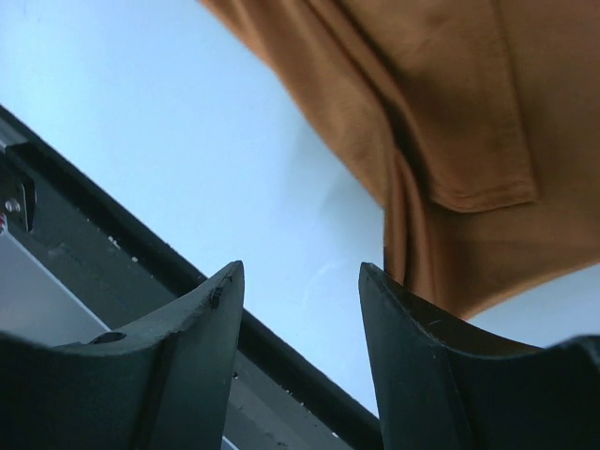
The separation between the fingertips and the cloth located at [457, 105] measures 8.7 centimeters.
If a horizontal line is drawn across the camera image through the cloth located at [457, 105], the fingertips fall below it.
